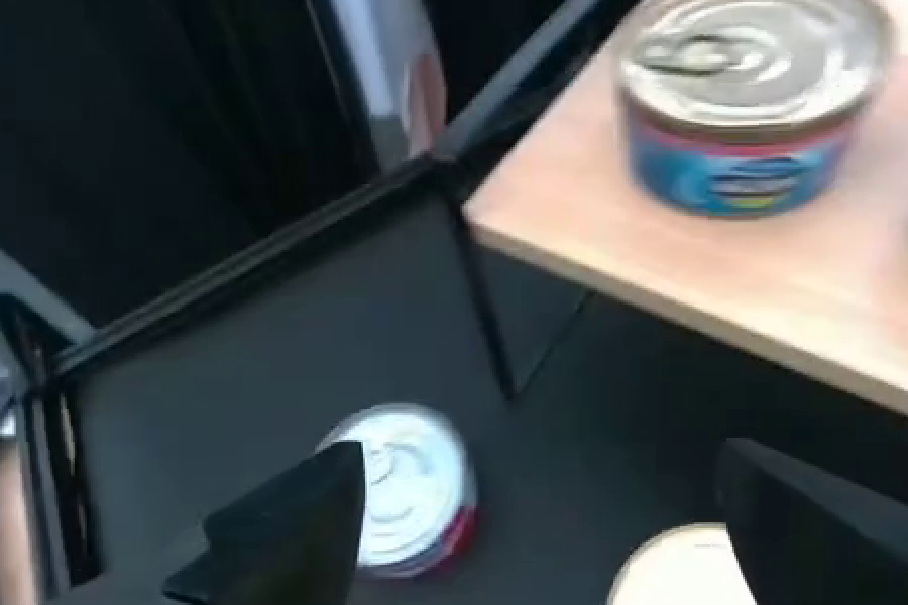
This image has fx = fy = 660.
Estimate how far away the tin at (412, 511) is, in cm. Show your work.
Physical size ≈ 9.1 cm
Endpoints: (381, 407), (430, 569)
Size in the image = √((430 - 381)² + (569 - 407)²) = 169 px
Depth = focal length · physical size / size in the image = 660 · 9.1 / 169 = 35.5 cm
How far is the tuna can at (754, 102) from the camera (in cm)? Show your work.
Physical size ≈ 7.4 cm
Endpoints: (620, 102), (866, 102)
Size in the image = 866 - 620 = 246 px
Depth = focal length · physical size / size in the image = 660 · 7.4 / 246 = 19.9 cm
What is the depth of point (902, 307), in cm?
19.6
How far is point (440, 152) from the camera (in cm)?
24.2
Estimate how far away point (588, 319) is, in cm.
39.9
